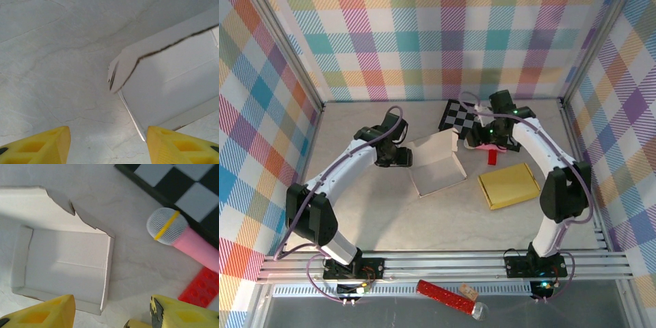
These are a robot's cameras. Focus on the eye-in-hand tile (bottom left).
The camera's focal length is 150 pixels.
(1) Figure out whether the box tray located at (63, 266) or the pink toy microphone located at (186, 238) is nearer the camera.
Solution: pink toy microphone
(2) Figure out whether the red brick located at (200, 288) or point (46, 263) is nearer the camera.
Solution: red brick located at (200, 288)
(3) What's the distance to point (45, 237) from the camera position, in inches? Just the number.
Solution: 12.3
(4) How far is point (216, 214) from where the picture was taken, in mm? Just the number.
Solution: 186
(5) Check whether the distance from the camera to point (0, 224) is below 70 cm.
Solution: yes
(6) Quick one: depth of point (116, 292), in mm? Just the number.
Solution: 258
